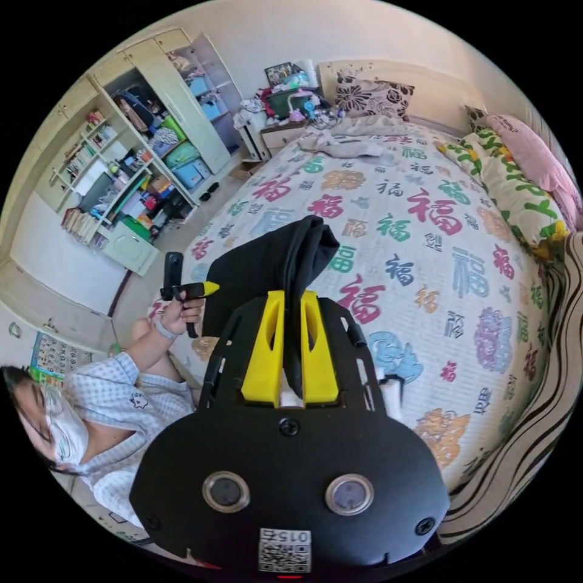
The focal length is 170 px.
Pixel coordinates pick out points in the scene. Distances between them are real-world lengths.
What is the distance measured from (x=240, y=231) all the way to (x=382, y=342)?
599mm

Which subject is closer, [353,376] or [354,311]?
[353,376]

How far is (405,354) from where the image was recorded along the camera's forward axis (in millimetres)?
309

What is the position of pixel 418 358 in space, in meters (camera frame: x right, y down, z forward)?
(0.277, 0.140, 0.296)

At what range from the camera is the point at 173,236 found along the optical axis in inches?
66.38

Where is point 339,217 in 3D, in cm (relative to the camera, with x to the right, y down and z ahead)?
(15.4, -24.7, 50.1)

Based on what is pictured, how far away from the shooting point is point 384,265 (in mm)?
396

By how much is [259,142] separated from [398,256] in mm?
1844

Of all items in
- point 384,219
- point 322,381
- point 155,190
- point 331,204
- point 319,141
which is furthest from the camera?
point 155,190

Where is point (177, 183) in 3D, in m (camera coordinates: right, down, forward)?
(-1.296, -1.255, 1.438)

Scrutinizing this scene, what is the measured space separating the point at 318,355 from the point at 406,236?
0.495 meters

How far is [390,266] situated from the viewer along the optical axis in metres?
0.389

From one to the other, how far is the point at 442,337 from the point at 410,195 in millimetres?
484

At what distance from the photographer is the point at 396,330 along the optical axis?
334 mm

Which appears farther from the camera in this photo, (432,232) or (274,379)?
(432,232)

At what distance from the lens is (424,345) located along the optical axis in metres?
0.301

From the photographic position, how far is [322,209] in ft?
1.758

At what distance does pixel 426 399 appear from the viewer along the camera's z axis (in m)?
0.257

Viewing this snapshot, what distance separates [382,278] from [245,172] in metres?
1.843

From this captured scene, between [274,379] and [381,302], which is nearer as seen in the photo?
[274,379]

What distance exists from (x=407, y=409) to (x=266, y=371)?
0.391 m

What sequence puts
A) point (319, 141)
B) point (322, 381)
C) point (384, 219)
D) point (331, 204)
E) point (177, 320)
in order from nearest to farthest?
point (322, 381), point (177, 320), point (384, 219), point (331, 204), point (319, 141)
